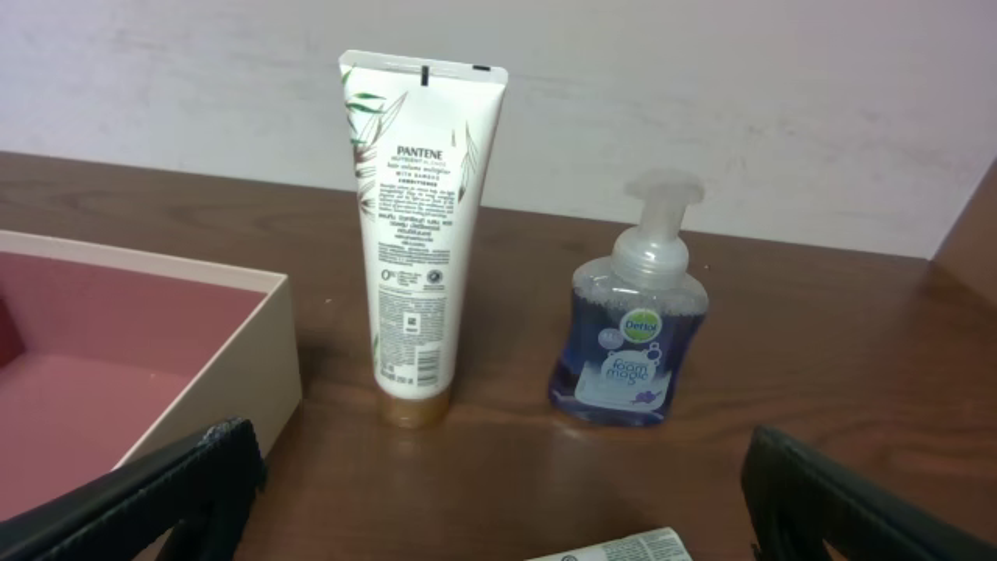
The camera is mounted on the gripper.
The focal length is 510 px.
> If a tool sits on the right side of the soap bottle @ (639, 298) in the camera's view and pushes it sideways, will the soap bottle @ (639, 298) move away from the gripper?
no
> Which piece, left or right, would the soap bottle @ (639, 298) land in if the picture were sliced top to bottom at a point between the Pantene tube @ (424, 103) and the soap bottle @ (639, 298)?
right
